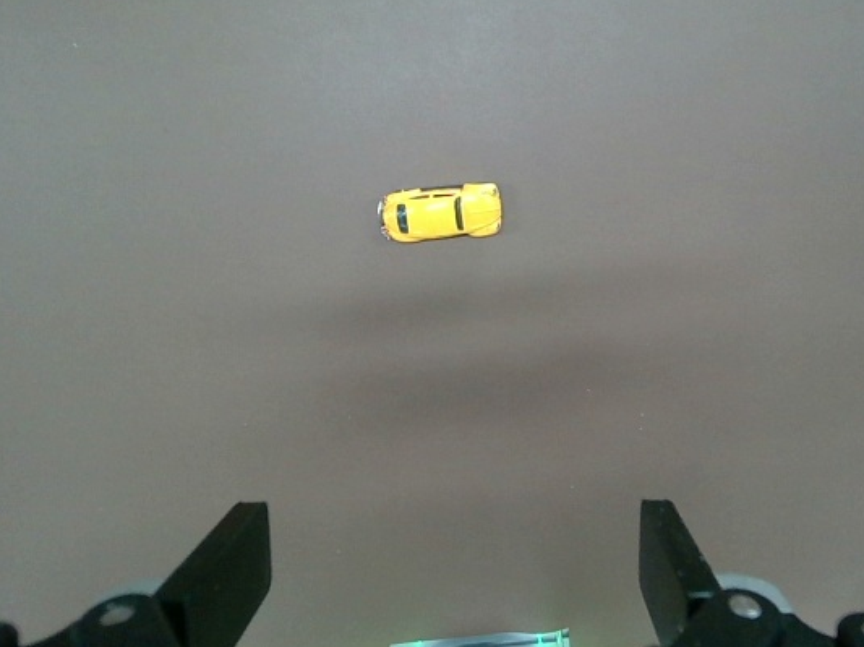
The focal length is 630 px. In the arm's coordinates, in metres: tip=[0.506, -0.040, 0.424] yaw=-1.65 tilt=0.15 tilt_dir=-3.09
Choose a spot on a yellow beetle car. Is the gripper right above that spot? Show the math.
Yellow beetle car: at (453, 209)
Where the gripper would land: (475, 232)
Gap right in the image ≈ -0.019 m
Gap up in the image ≈ 0.022 m
Image right, in the arm's axes = (cos(yaw), sin(yaw)) = (cos(-1.65), sin(-1.65)) = (-0.079, -0.997)
Image up, in the arm's axes = (-sin(yaw), cos(yaw)) = (0.997, -0.079)
Move = gap right × image right + gap up × image up = -0.019 × (-0.079, -0.997) + 0.022 × (0.997, -0.079) = (0.023, 0.017) m
Goal = tip + move = (0.506, -0.040) + (0.023, 0.017) = (0.529, -0.023) m
Distance to move = √(0.023² + 0.017²) = 0.029 m
Lined up (within 0.02 m)? 0.029 ≥ 0.02, so no
